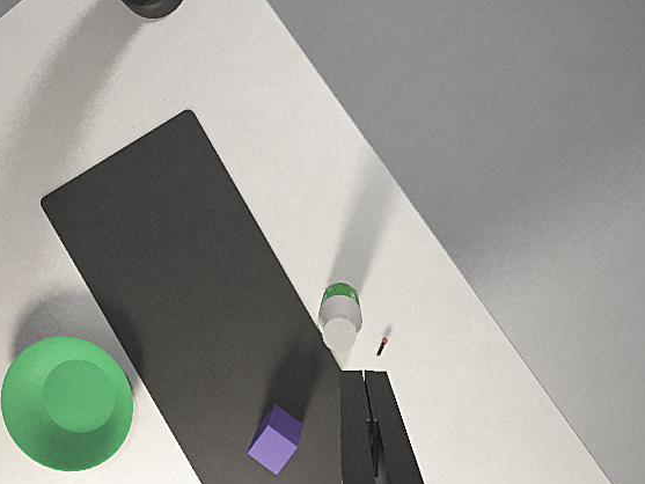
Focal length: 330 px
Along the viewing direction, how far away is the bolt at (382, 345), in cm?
42 centimeters

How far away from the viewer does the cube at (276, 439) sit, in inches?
16 inches

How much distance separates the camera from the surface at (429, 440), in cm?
43 centimeters

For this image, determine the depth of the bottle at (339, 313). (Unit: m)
0.31 meters

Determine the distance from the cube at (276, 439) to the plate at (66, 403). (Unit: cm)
30 centimeters

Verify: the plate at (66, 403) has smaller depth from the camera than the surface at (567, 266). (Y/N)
Y

